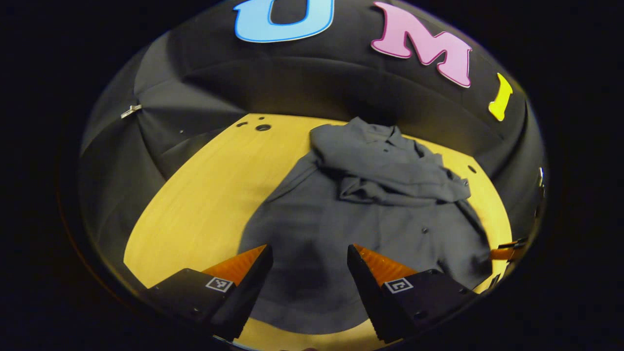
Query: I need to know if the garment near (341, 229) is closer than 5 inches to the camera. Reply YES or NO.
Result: NO
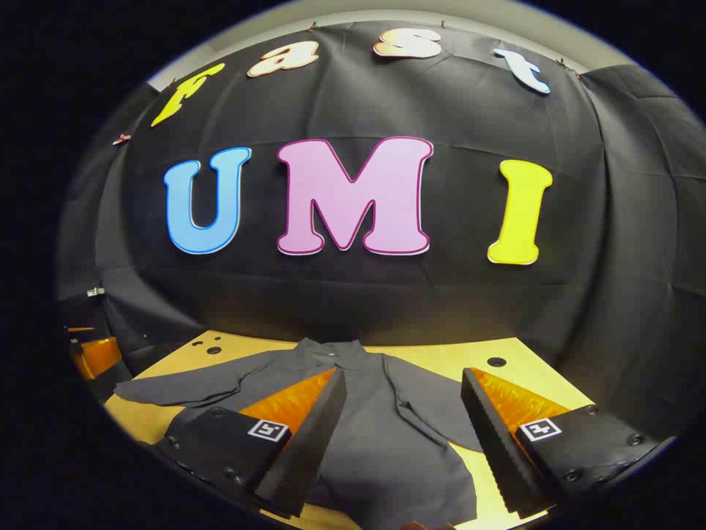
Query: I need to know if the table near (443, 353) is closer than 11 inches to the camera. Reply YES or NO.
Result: NO
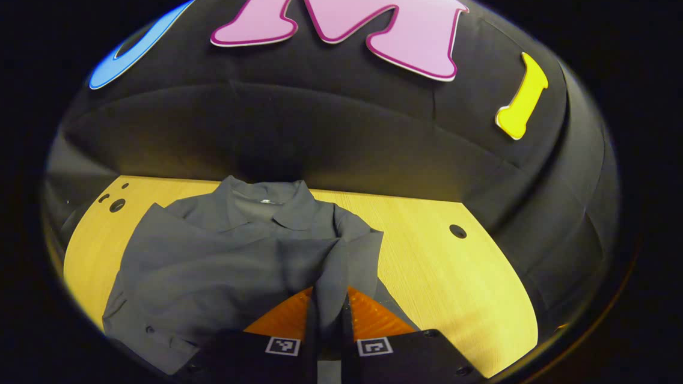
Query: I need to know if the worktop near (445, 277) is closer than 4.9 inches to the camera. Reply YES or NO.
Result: NO
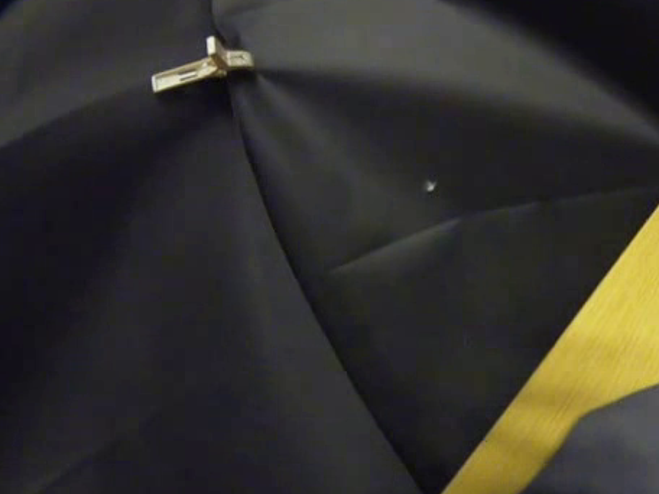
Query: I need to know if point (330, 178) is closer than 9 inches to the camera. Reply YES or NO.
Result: NO
